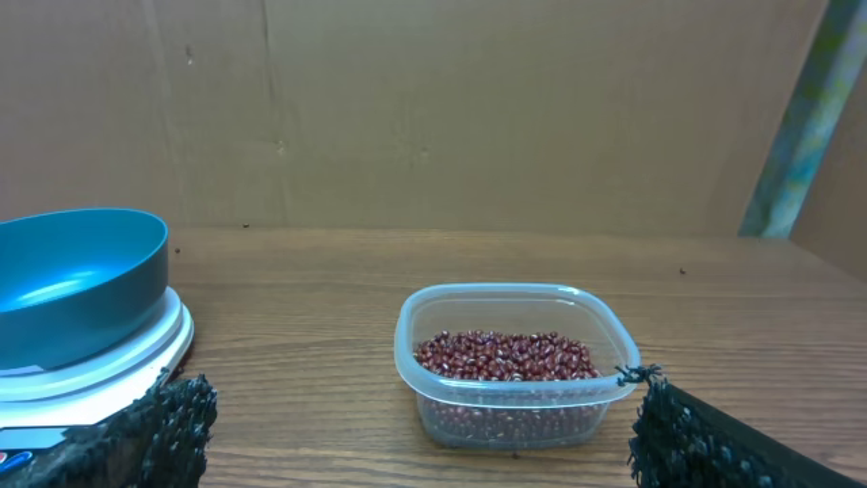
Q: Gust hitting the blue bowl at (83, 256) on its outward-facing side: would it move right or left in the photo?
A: right
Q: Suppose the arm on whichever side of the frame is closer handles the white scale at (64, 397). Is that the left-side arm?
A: yes
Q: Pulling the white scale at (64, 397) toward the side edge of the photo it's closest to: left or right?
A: left
